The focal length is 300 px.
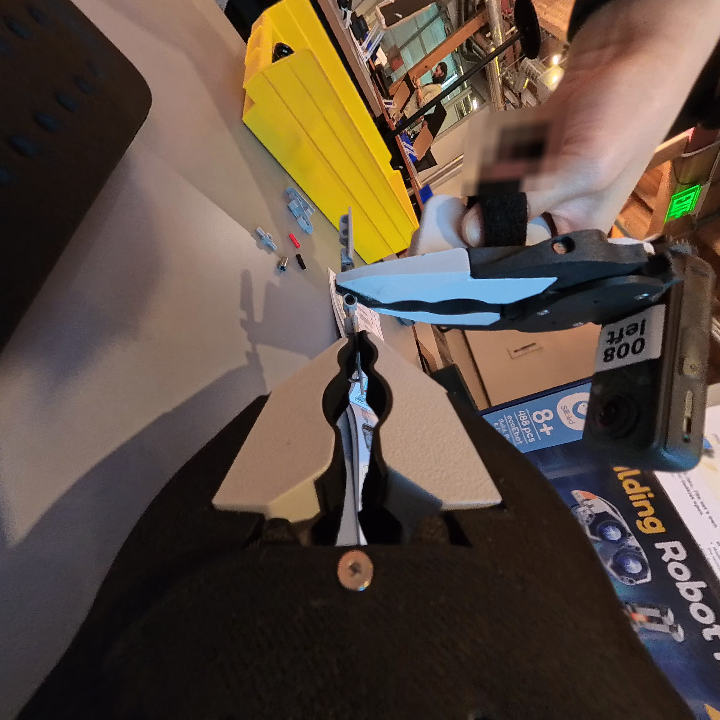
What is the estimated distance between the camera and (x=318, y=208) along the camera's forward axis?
0.43 meters

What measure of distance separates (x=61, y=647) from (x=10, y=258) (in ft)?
0.41

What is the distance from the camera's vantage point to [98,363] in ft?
0.42

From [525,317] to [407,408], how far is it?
126 millimetres

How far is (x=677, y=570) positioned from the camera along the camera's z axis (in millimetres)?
259

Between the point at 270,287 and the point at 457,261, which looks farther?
the point at 270,287

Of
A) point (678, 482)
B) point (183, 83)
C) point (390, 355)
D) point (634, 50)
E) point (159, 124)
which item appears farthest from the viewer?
point (678, 482)

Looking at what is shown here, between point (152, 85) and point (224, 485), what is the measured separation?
12.24 inches

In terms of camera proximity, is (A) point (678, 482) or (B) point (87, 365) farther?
(A) point (678, 482)

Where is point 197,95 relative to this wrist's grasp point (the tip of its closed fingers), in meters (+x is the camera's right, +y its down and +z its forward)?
(-0.146, -0.228, 0.122)

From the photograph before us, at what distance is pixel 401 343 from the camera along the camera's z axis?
526 mm

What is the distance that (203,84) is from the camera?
0.959 ft

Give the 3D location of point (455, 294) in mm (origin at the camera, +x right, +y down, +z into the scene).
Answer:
(47, -32, 148)

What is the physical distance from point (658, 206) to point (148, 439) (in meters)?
5.06

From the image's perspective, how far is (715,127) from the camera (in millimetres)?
2371

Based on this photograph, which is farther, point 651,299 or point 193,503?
point 651,299

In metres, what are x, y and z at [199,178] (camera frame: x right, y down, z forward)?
(-0.124, -0.140, 0.234)

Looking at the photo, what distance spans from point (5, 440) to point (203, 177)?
0.720 ft

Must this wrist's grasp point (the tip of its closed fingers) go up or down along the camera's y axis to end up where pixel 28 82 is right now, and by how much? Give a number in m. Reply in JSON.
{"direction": "up", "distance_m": 0.105}

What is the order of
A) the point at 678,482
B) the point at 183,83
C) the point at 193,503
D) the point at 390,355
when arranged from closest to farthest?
the point at 193,503, the point at 390,355, the point at 183,83, the point at 678,482

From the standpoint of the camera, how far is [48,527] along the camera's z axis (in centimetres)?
10.0

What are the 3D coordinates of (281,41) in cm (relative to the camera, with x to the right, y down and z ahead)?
(-10.7, -43.4, 41.2)

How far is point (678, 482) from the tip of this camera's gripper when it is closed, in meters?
0.49

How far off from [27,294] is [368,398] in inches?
4.89

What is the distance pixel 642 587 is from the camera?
0.875ft

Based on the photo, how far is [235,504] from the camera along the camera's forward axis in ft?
0.21

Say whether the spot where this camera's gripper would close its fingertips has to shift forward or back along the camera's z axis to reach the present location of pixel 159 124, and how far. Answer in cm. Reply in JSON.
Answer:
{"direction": "forward", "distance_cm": 6.6}
